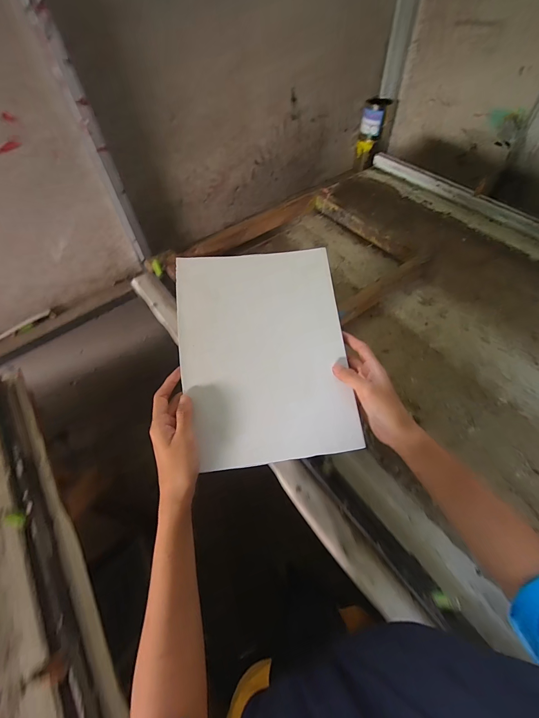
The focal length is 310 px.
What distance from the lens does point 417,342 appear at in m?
0.621

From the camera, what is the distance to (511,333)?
63.3 cm

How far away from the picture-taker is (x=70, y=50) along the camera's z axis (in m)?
0.649

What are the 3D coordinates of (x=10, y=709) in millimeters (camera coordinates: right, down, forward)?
(-301, 408, 358)

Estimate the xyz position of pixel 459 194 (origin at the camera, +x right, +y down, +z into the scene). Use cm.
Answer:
(53.1, -45.8, 85.8)

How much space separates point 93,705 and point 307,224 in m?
0.962

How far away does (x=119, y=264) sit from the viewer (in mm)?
1015

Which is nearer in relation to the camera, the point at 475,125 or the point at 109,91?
the point at 109,91

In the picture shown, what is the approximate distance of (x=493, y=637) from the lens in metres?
0.370

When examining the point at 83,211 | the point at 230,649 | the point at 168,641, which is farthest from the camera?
the point at 83,211

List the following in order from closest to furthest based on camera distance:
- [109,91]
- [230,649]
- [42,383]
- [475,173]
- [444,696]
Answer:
[444,696] < [230,649] < [109,91] < [42,383] < [475,173]

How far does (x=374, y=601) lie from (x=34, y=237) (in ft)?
3.679

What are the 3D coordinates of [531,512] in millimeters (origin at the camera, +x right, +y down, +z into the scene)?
(377, 221, 443)

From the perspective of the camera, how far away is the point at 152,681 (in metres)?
0.271

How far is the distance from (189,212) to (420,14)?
104.0cm

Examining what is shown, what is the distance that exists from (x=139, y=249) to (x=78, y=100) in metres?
0.369

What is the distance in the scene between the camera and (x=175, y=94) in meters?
0.827

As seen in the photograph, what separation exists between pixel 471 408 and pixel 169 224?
97.8 centimetres

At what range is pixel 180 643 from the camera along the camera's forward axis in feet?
0.950

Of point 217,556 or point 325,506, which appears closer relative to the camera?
point 325,506

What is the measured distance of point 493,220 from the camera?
2.725 ft

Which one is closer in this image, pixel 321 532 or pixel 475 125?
pixel 321 532

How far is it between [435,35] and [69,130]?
1226mm
